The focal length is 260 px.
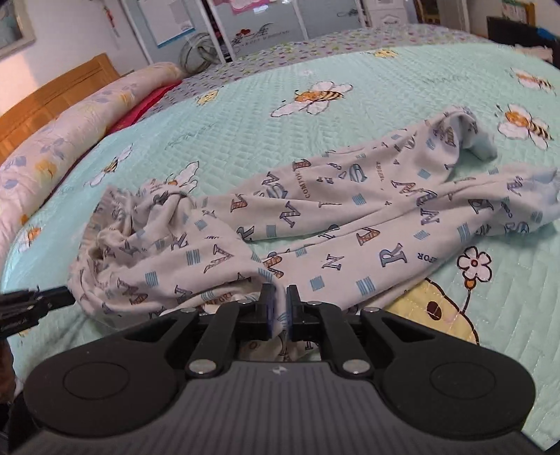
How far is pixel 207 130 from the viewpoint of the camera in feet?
1.68

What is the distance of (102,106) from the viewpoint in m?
0.83

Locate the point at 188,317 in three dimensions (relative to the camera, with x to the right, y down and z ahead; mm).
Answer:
(-31, 29, 80)

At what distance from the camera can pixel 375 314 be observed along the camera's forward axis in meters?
0.08

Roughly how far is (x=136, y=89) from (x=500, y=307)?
4.844ft

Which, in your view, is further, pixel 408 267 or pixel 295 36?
pixel 295 36

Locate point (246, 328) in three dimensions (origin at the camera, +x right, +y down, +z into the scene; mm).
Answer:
(-12, 33, 83)

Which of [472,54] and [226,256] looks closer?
[226,256]

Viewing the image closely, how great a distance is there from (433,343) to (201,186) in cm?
34.0

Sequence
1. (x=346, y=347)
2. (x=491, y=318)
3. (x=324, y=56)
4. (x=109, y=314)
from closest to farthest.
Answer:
1. (x=346, y=347)
2. (x=491, y=318)
3. (x=109, y=314)
4. (x=324, y=56)

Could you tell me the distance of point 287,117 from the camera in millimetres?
422

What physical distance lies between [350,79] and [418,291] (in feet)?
1.61

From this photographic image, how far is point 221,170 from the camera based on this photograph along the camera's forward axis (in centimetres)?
36.1

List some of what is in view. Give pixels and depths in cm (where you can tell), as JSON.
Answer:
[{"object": "wooden headboard", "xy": [53, 95]}, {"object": "pants", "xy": [350, 217], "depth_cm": 21.5}, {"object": "pillow", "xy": [70, 130], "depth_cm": 67.5}]

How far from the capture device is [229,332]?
0.07m

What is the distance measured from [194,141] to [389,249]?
447mm

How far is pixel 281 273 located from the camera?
0.583ft

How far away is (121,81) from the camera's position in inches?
39.18
